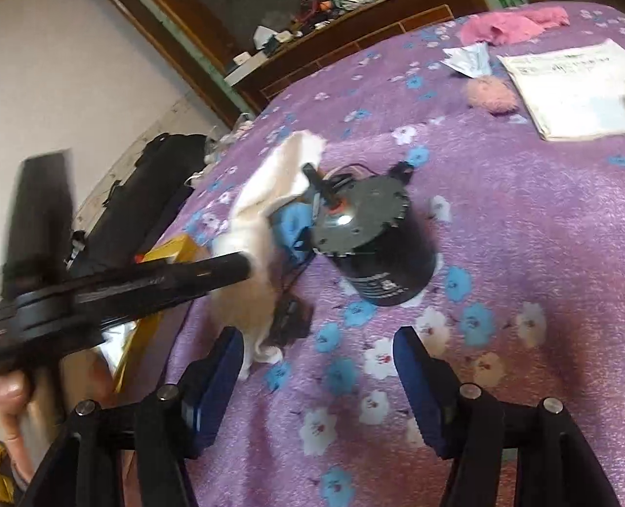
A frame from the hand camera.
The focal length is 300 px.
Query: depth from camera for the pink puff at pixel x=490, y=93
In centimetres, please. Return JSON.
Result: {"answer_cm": 20.4}
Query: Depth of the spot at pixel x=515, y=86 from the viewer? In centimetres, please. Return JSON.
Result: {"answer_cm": 21.5}
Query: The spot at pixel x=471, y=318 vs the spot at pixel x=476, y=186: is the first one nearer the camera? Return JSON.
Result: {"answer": true}
